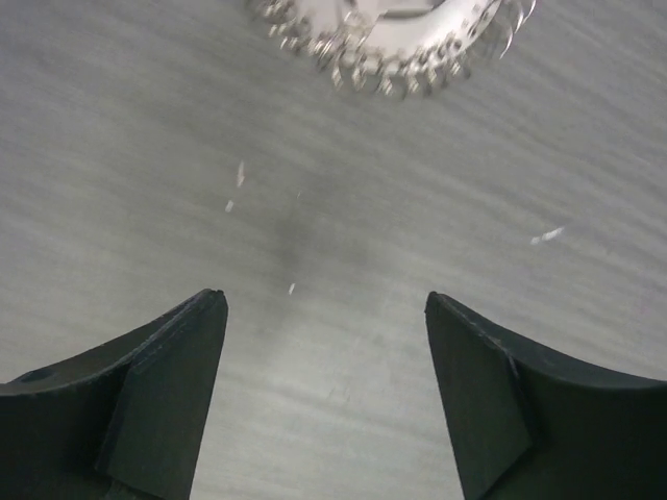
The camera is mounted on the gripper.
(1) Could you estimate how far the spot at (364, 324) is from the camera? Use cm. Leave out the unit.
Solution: 24
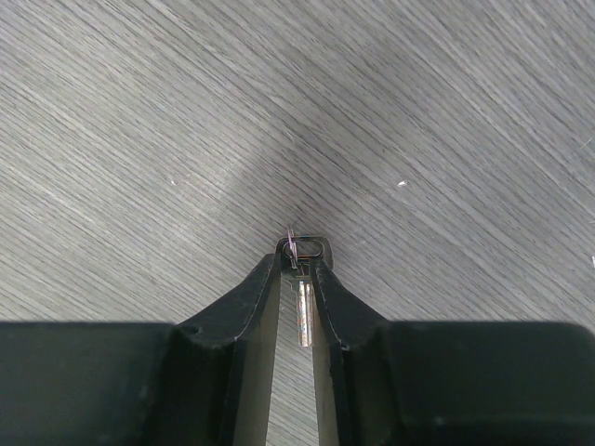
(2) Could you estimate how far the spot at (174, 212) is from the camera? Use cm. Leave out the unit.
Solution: 15
